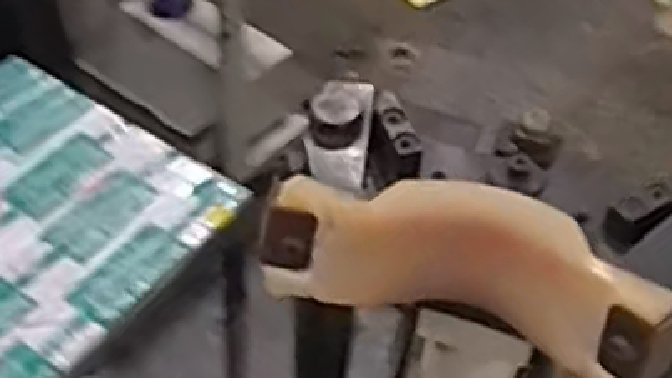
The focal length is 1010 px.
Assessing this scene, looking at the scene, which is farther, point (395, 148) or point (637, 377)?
point (395, 148)

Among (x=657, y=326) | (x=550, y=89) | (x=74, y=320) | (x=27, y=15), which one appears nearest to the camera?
(x=657, y=326)

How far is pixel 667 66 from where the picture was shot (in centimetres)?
227.4

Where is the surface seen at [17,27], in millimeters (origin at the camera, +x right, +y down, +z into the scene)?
(-500, -253, 1579)

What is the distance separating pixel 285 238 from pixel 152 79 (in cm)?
153.7

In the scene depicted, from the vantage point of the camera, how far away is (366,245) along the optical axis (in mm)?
505

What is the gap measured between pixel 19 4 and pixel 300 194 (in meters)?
1.18

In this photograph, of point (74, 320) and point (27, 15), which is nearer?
point (74, 320)

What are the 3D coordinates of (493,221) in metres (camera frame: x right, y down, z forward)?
(0.075, 0.015, 0.480)

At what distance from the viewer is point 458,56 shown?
7.524 ft

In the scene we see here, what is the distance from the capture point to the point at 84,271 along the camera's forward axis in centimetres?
88.8

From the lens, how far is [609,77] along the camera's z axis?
7.507ft

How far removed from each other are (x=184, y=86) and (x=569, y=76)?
87.8cm

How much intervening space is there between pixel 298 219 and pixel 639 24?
6.497 ft

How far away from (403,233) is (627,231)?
0.13 metres

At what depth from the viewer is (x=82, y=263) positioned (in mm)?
892

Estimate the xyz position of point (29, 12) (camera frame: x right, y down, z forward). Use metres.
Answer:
(-0.480, -0.276, 1.573)

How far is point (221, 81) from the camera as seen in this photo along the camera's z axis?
171.7 centimetres

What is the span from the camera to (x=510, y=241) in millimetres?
483

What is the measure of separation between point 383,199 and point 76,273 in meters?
0.46

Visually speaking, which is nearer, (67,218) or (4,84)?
(67,218)

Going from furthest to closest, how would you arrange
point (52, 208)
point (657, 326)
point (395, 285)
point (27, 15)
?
point (27, 15)
point (52, 208)
point (395, 285)
point (657, 326)

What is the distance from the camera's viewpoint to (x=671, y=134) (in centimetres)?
207.5
